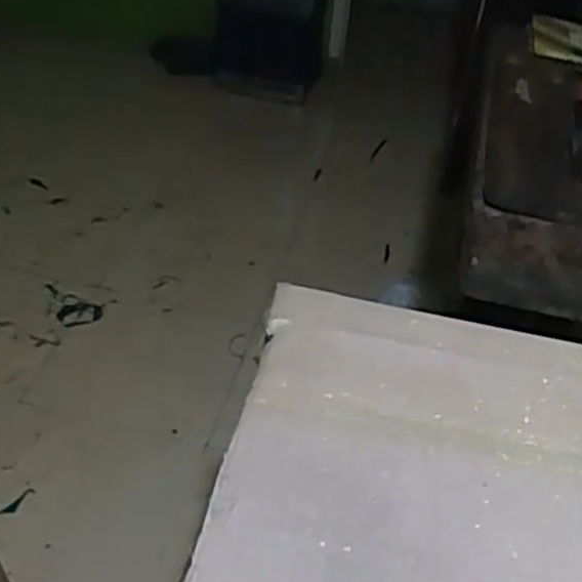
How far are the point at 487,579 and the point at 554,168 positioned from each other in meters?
0.631

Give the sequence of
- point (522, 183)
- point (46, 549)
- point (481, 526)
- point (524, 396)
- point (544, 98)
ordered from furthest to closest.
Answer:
point (46, 549) > point (544, 98) > point (522, 183) > point (524, 396) > point (481, 526)

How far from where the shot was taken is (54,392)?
1666 millimetres

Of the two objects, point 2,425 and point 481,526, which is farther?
point 2,425

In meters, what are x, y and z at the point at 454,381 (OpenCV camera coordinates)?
(0.159, 0.088, 0.777)

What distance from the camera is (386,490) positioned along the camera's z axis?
26.18 inches

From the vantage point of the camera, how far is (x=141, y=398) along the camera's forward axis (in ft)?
5.451

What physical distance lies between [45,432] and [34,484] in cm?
11.7

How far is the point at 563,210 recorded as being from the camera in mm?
999

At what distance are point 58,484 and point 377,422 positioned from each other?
3.109 feet

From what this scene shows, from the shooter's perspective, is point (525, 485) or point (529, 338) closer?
point (525, 485)

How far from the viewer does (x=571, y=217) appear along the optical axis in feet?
3.277

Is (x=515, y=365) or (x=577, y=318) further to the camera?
(x=577, y=318)

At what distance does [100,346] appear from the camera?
1.791m

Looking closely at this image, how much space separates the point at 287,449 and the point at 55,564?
0.855 m

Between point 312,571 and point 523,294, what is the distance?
1.399ft

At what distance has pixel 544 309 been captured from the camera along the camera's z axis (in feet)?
2.894

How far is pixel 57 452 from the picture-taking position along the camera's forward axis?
1.554 meters

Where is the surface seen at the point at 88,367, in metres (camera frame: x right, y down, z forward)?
(-0.427, 0.164, 1.735)

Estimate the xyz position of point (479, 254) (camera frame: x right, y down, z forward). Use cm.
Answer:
(22.3, -4.2, 95.2)

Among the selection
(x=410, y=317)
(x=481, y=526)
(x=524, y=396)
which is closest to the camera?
(x=481, y=526)

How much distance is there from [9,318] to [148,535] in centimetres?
64.0

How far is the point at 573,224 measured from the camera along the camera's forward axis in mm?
993
